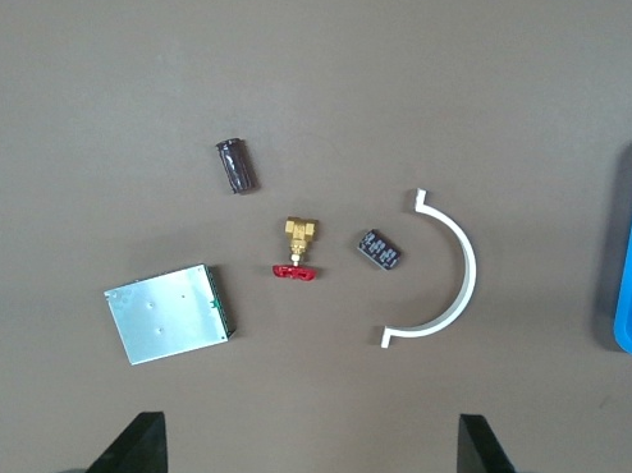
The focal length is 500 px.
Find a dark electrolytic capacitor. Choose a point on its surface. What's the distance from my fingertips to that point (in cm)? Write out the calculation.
Where the fingertips would meet: at (312, 442), depth ~ 16.4 cm
Dark electrolytic capacitor: at (232, 150), depth ~ 57.8 cm
Forward = object depth - fingertip depth = 57.8 - 16.4 = 41.4 cm
Right of the fingertips ~ -11.9 cm
Down from the fingertips ~ -18.4 cm
Straight-line distance = sqrt(forward**2 + right**2 + down**2) = sqrt(41.4**2 + (-11.9)**2 + (-18.4)**2) = 46.8 cm
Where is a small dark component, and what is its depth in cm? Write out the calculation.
Position in the image: (374, 246)
Opposite edges: (363, 237), (395, 264)
Size in the image = sqrt((395 - 363)**2 + (264 - 237)**2) = 42 px
Physical size ~ 5.0 cm
Distance = focal length * physical size / size in the image = 500 * 5.0 / 42 = 59.5 cm
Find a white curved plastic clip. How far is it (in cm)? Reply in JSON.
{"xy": [468, 286], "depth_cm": 59.2}
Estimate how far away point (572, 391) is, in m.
0.64
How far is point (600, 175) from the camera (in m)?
0.59
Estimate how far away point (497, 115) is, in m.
0.58
